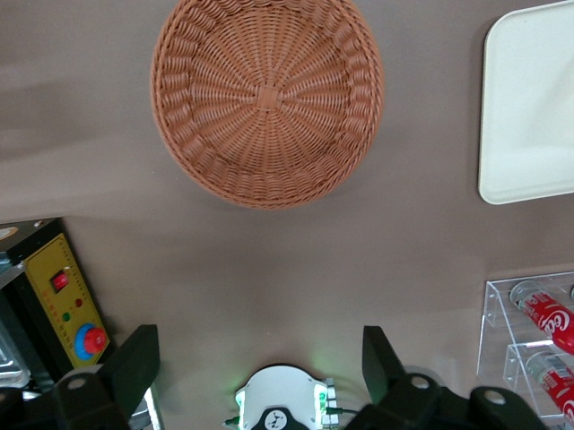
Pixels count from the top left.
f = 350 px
(1) Report the depth value at the spot at pixel column 361, row 273. I need it in inches. A rough figure will do.
Solution: 24
(2) Not the pixel distance, the real one: how far is the spot at pixel column 344, row 94 from the spot at pixel column 361, row 273? I need it in inches. A rough figure will do.
Solution: 12
(3) Determine whether the spot at pixel column 175, row 153 is located at a distance greater than 10 inches from the camera. Return a boolean.
Solution: True
(4) Which of these two is further from the camera: the spot at pixel column 559, row 231, the spot at pixel column 88, row 35?
Solution: spot at pixel column 559, row 231
(5) How much larger is the depth of the spot at pixel column 127, row 335 than that of the spot at pixel column 19, row 374? I need it in inches. A rough figure will do.
Solution: 5
(6) What's the depth to the spot at pixel column 344, row 94? I need it in inches. A rough figure will do.
Solution: 18
